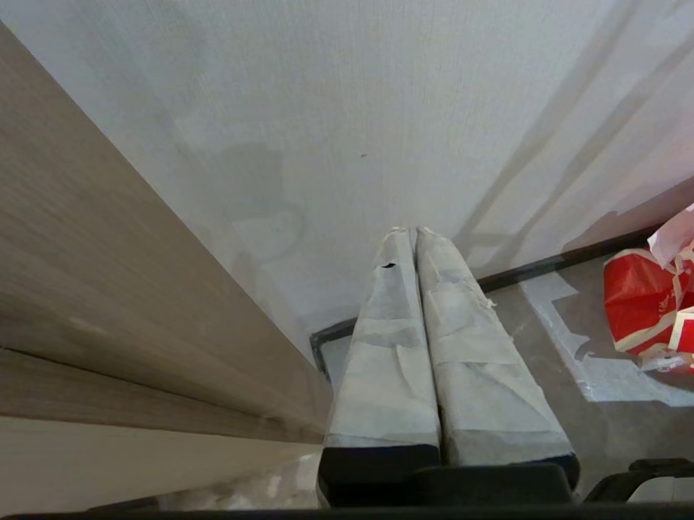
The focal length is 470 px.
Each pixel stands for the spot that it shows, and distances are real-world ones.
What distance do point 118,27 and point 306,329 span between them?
19.76 inches

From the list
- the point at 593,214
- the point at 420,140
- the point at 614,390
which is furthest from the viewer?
the point at 614,390

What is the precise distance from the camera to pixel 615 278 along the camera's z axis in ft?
2.29

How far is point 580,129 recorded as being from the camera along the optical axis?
383 millimetres

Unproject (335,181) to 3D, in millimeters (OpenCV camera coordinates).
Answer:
(-8, -58, 354)

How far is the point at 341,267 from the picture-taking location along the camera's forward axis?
50.7 centimetres

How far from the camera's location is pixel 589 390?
67.0cm

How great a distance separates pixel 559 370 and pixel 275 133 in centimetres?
58.7

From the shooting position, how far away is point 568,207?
21.20 inches

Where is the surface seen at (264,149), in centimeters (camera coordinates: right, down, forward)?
(-5.1, -6.9, 29.9)

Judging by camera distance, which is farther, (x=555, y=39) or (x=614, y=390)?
(x=614, y=390)

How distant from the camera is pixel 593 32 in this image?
282mm

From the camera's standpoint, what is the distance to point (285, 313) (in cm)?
57.0

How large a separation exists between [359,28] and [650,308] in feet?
2.02

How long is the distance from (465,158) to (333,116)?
135 millimetres

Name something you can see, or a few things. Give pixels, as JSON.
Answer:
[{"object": "wooden panel", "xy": [53, 289]}]

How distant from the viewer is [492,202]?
18.30 inches

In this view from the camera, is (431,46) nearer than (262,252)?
Yes
